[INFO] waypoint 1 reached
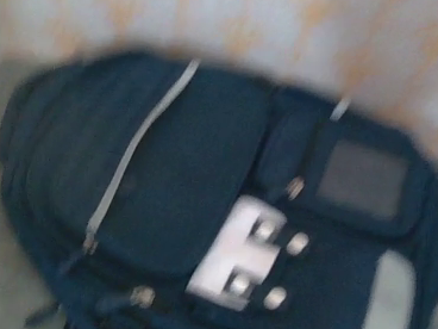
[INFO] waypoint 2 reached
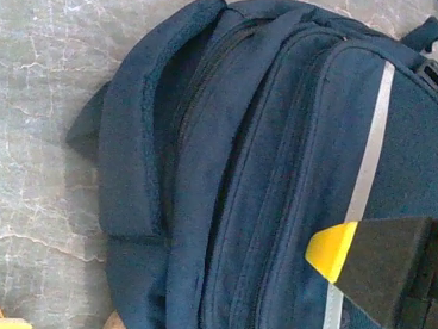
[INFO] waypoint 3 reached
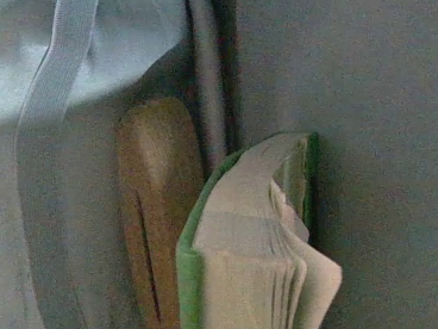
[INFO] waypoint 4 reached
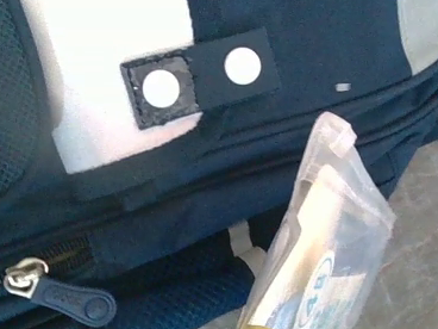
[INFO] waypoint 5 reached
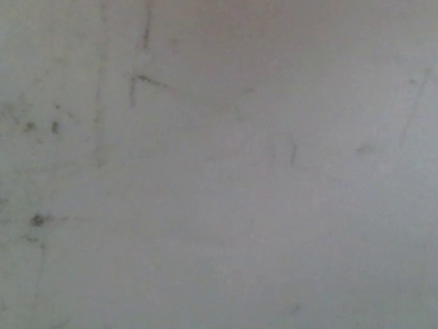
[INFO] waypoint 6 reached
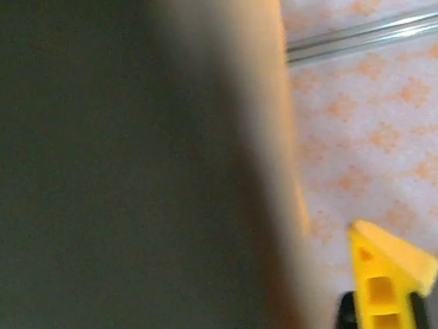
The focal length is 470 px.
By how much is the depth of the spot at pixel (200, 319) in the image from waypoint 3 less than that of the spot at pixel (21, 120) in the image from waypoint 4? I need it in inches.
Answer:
3.8in
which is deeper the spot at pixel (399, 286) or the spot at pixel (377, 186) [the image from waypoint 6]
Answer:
the spot at pixel (377, 186)
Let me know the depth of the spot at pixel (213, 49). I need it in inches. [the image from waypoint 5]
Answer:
2.1in
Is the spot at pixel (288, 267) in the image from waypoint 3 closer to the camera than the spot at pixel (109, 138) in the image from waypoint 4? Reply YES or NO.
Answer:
YES
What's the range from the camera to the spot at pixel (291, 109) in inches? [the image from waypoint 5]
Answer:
2.1in
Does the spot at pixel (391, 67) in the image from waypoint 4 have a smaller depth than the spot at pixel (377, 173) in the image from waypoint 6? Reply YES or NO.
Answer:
YES
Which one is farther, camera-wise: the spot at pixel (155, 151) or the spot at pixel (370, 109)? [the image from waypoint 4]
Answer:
the spot at pixel (370, 109)
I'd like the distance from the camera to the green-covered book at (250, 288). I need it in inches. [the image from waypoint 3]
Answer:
2.2in
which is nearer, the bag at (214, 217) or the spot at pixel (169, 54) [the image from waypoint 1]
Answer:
the bag at (214, 217)
